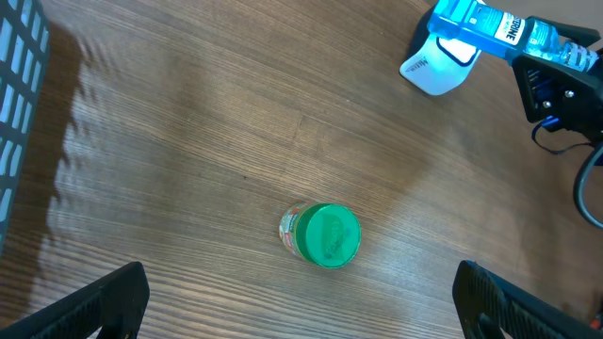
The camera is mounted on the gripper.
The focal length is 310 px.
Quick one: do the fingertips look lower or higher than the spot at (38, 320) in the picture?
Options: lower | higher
higher
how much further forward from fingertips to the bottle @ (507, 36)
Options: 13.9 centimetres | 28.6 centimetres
28.6 centimetres
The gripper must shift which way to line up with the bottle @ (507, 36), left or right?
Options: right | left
right
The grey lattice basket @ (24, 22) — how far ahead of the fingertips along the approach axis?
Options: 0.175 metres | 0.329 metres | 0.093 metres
0.175 metres
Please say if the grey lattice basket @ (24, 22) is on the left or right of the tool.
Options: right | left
left
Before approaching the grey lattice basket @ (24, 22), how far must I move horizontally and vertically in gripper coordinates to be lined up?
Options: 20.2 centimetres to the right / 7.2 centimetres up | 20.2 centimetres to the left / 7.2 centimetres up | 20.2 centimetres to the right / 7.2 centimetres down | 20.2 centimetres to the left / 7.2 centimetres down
20.2 centimetres to the left / 7.2 centimetres up
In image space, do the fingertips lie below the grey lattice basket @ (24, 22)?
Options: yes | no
yes
